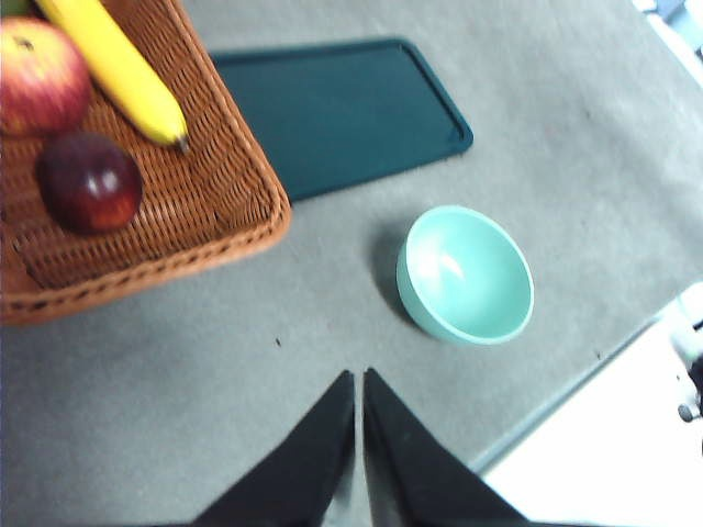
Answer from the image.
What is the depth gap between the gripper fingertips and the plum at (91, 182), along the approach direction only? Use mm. 192 millimeters
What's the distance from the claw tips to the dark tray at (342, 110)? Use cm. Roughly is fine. 42 centimeters
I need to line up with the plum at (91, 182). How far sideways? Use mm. 161 millimeters left
